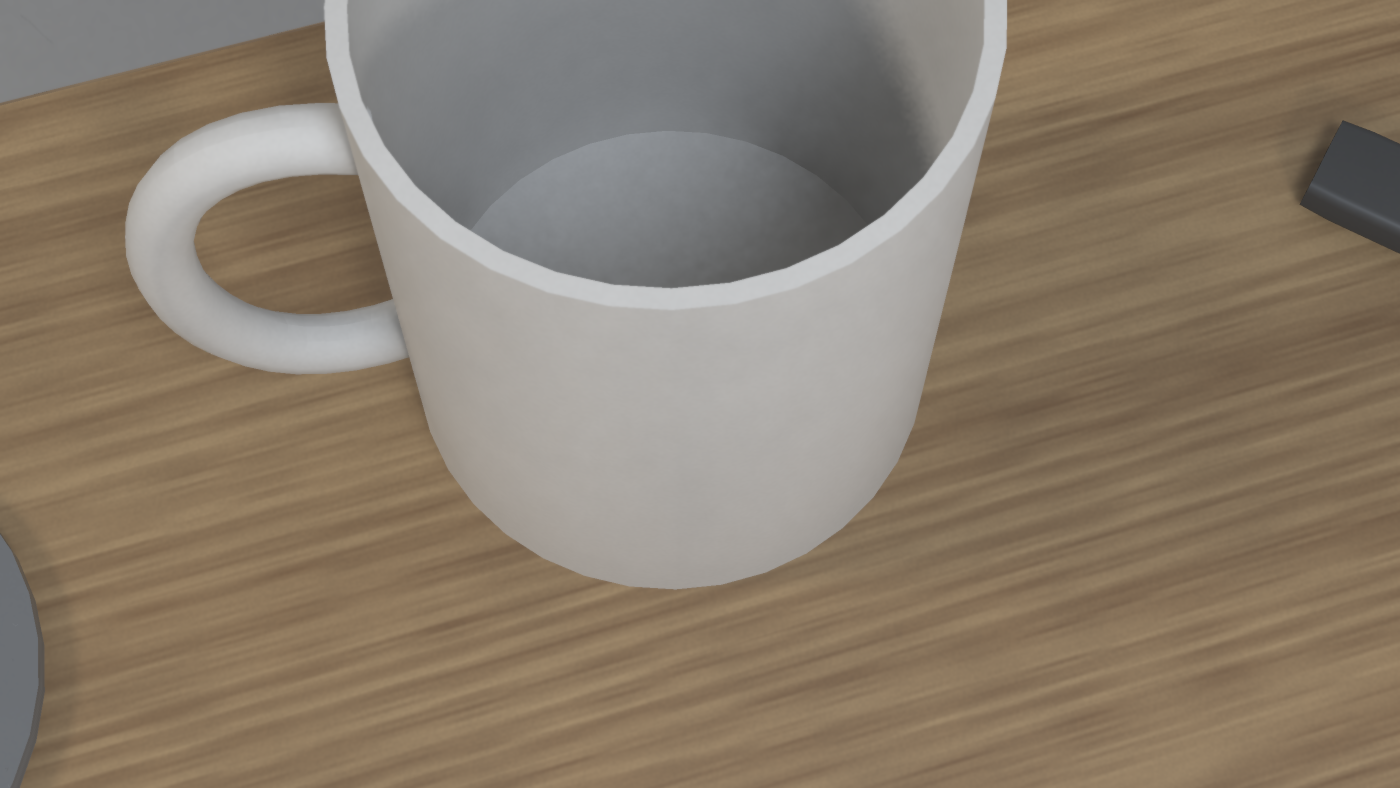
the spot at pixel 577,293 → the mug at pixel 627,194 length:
12.8 centimetres
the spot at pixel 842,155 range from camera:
38.7 centimetres
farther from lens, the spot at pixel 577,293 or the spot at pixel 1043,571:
The spot at pixel 1043,571
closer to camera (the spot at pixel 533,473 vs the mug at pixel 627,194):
The spot at pixel 533,473
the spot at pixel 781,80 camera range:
38.0 centimetres
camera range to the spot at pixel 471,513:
37.9 centimetres
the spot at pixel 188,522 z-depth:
37.8 centimetres
